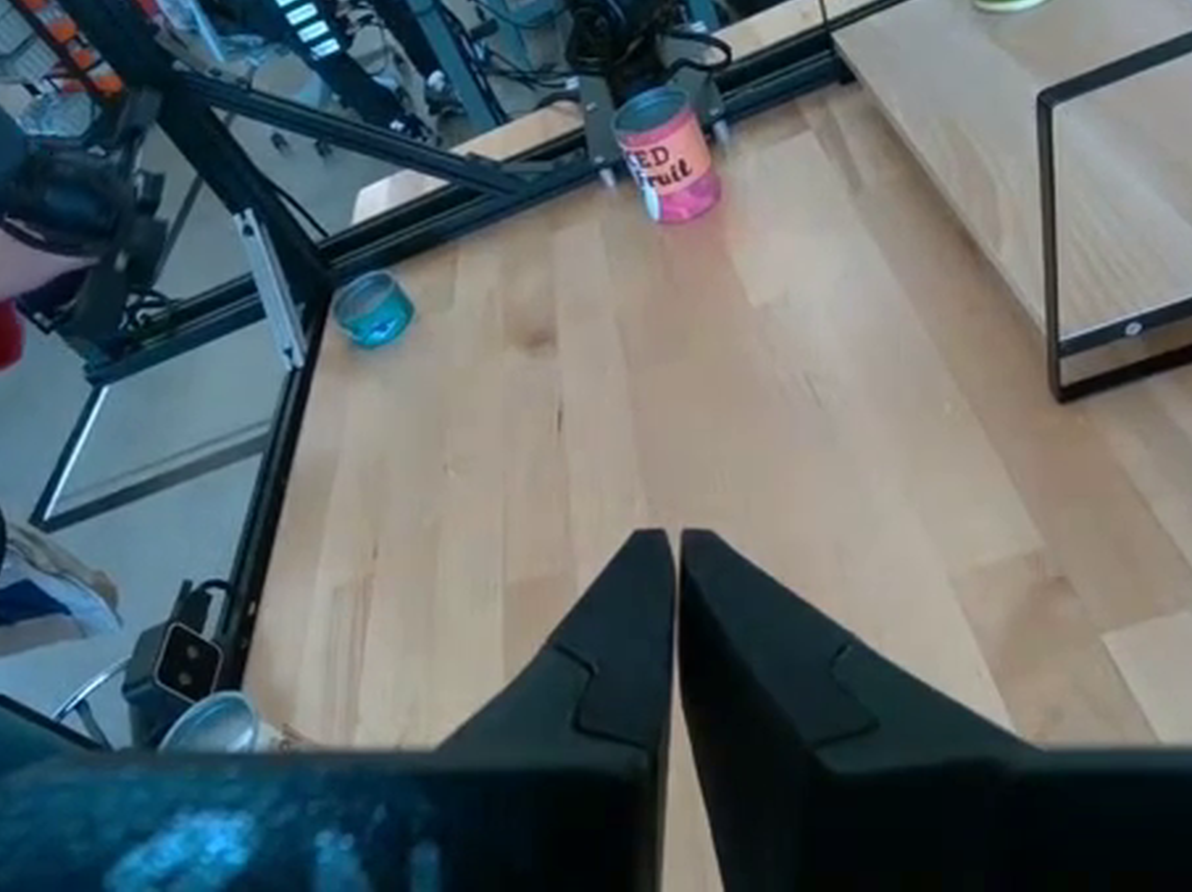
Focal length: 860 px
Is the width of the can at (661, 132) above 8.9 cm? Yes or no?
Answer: No
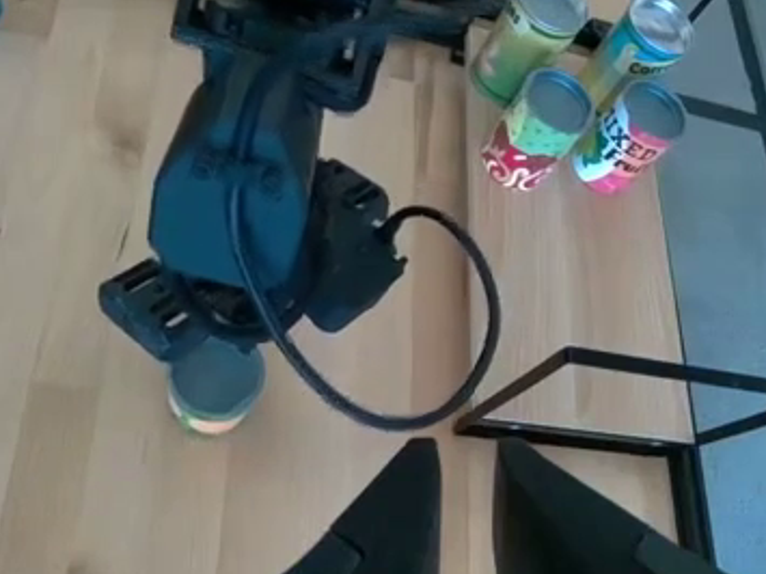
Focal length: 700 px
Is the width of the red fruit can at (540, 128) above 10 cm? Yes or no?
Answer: No
